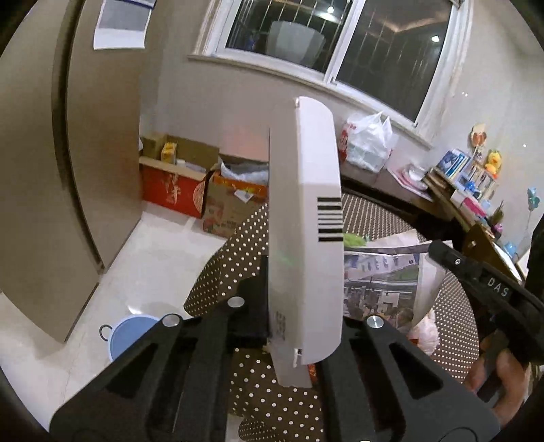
[INFO] the blue basin at [126, 337] or the flattened white carton at [306, 221] farther away: The blue basin
[INFO] the spot at pixel [237, 187] range from camera: 1038 millimeters
[INFO] the spot at pixel [163, 197] distance to camera: 1175 millimeters
[INFO] range to the spot at pixel [383, 46]: 840 millimeters
[INFO] range the spot at pixel [163, 197] to the flattened white carton at [306, 221]: 1316 millimeters
[INFO] far object the spot at pixel [366, 234] vs the spot at pixel [221, 161]: The spot at pixel [221, 161]
[INFO] shallower of the spot at pixel [204, 114] and the spot at pixel [127, 65]: The spot at pixel [127, 65]
